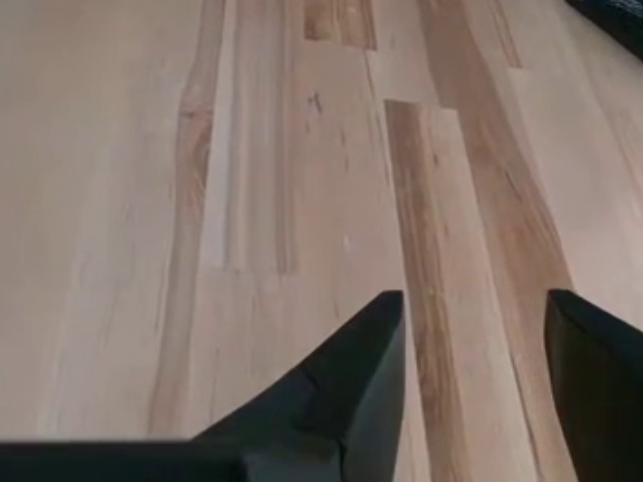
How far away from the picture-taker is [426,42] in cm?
35.4

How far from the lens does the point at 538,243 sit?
0.931 ft

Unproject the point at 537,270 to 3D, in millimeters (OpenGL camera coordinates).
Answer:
(104, -15, -274)

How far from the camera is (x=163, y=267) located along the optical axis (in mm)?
243

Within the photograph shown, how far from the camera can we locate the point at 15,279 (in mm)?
230

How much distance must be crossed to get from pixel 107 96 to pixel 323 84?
4.06 inches

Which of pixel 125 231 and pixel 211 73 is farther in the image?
pixel 211 73

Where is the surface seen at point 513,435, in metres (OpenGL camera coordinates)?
(0.076, -0.077, -0.227)

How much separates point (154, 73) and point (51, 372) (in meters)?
0.148

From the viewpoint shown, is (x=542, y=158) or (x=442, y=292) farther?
(x=542, y=158)

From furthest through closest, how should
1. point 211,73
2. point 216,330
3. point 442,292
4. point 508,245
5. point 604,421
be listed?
point 211,73 > point 508,245 > point 442,292 > point 216,330 > point 604,421

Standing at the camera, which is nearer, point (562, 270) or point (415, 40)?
point (562, 270)

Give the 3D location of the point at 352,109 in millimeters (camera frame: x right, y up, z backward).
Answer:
(17, 69, -310)

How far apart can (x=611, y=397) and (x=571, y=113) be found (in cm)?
31.4

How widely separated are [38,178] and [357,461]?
0.741ft

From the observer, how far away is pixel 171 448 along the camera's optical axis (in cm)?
3.8

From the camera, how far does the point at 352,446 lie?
0.063 meters

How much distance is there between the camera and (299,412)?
0.065 metres

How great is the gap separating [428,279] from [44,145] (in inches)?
6.68

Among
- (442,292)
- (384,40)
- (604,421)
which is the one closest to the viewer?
(604,421)

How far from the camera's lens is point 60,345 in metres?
0.220

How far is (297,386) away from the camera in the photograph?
2.81 inches
